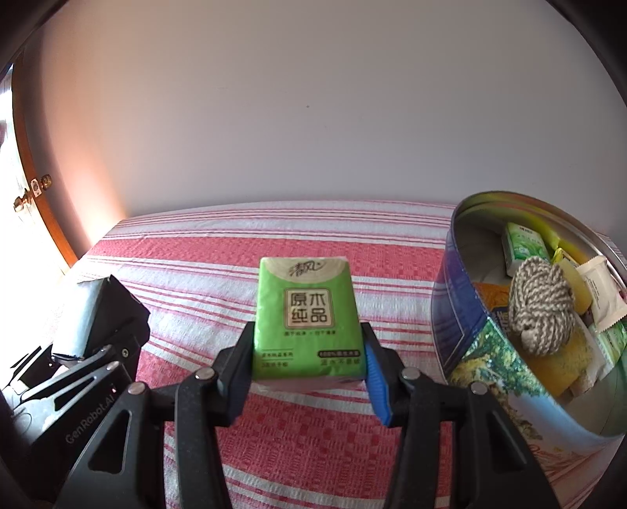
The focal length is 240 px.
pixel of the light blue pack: Not in this picture.
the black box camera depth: 0.104 m.
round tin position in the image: [463, 298]
